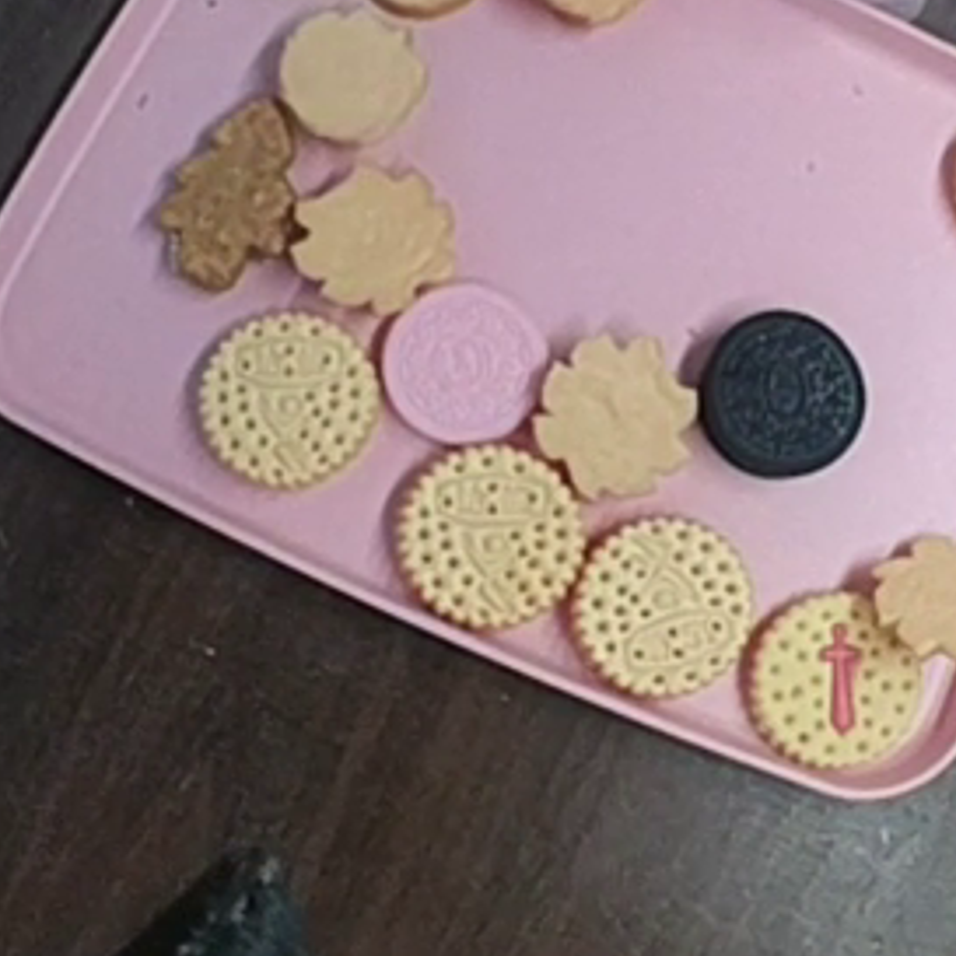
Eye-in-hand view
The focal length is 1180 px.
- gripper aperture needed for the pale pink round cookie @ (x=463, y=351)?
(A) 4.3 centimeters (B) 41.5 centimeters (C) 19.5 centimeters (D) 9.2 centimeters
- (A)
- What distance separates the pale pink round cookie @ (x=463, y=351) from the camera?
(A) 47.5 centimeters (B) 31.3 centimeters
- (B)
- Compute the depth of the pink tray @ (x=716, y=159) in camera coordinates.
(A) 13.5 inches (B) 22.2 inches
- (A)
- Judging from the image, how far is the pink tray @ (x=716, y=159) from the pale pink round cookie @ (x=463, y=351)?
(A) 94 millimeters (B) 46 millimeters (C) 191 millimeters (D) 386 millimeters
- (A)
